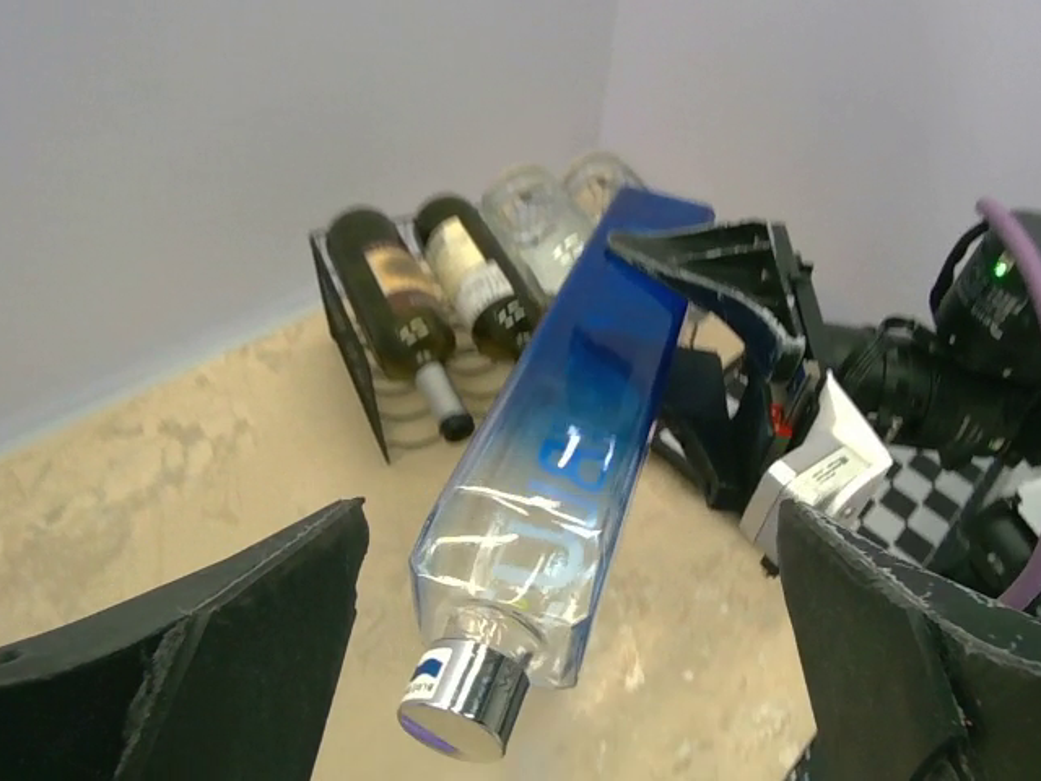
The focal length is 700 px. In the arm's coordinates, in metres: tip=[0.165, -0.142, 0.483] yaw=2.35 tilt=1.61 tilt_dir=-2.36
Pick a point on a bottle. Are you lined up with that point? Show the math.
Bottle: pixel (558, 441)
Going straight down, the gripper lands at: (540, 680)
Offset right in the picture ~ 0.000 m
Offset up in the picture ~ 0.084 m
Picture right, in the arm's axes = (cos(yaw), sin(yaw)) = (cos(2.35), sin(2.35)) = (-0.703, 0.711)
Picture up, in the arm's axes = (-sin(yaw), cos(yaw)) = (-0.711, -0.703)
Move = offset right * picture right + offset up * picture up = 0.000 * (-0.703, 0.711) + 0.084 * (-0.711, -0.703) = (-0.060, -0.059) m
Goal = tip + move = (0.165, -0.142) + (-0.060, -0.059) = (0.105, -0.201) m
Length of the move = sqrt((-0.060)**2 + (-0.059)**2) = 0.084 m
Lined up (within 0.02 m)? 0.084 >= 0.02, so no
